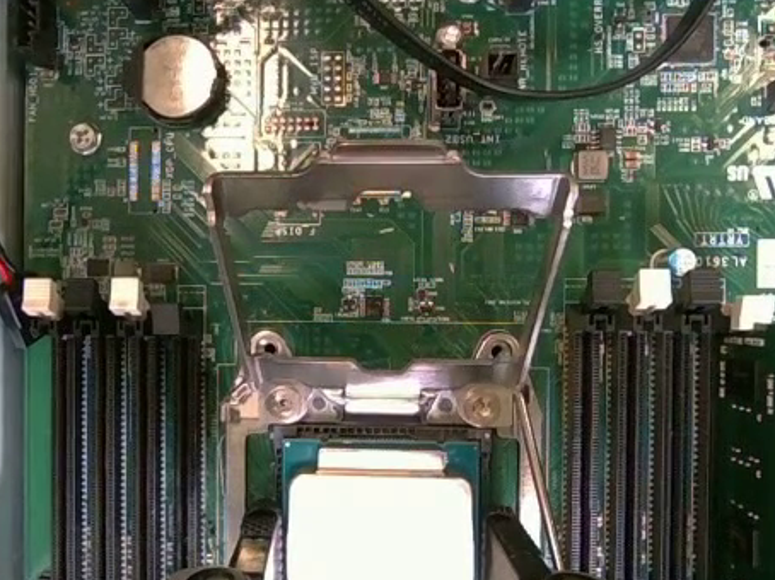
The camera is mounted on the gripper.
How wide is the coin battery from the gripper's point of view?
Answer: 0.021 m
How far back from the lens is the coin battery?
Options: 0.784 m | 0.163 m | 0.357 m
Answer: 0.163 m
Tell me how far into the scene the green memory stick sits, measured from the camera.
Options: 0.081 m | 0.138 m | 0.048 m
Answer: 0.138 m
Judging from the image, how far is the green motherboard located at (291, 110) from the cpu located at (381, 563)?
Options: 0.110 m | 0.283 m | 0.177 m
Answer: 0.110 m
